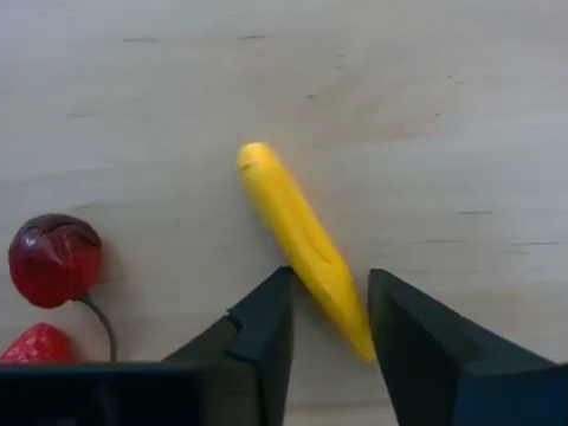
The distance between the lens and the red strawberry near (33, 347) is 0.10 m.
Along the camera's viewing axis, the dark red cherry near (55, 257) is 0.09 m out.
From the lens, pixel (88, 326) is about 0.11 m away.
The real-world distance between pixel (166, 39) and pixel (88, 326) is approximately 0.09 m.
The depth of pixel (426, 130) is 0.10 m.
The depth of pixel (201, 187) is 0.11 m.
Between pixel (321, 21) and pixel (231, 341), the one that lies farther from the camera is pixel (321, 21).
